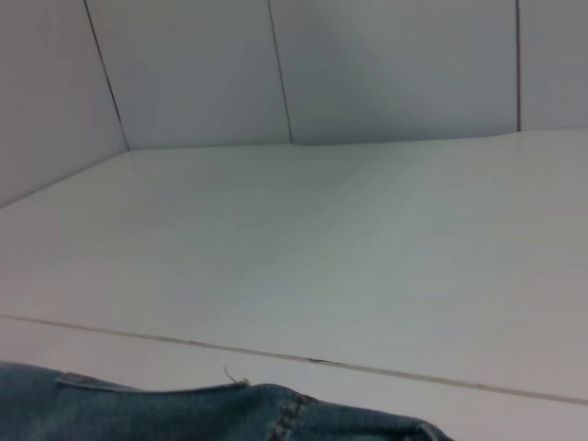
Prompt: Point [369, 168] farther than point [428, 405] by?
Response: Roughly 42.4 centimeters.

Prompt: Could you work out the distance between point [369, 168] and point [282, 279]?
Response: That's roughly 30.2 centimeters.

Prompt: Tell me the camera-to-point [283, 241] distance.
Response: I'd say 58.4 centimeters.

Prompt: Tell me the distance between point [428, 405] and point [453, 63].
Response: Approximately 54.2 centimeters.

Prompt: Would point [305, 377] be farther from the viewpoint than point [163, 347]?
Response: No

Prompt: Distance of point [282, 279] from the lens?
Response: About 50.8 centimeters.

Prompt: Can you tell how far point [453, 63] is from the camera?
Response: Roughly 75.1 centimeters from the viewpoint.

